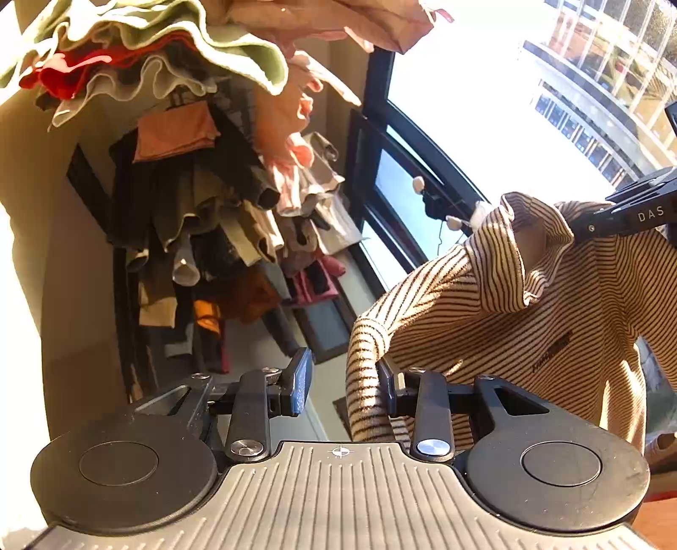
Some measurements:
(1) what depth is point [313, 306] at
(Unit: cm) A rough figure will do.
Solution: 247 cm.
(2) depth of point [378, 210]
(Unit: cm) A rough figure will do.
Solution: 193 cm.
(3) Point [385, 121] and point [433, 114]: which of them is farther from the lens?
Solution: Point [385, 121].
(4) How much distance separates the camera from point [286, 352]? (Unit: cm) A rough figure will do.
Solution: 174 cm.
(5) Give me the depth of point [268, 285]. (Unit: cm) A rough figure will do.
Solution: 108 cm.
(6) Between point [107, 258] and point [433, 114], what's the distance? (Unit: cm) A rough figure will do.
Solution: 190 cm.
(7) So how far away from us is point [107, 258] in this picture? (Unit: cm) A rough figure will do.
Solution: 148 cm.
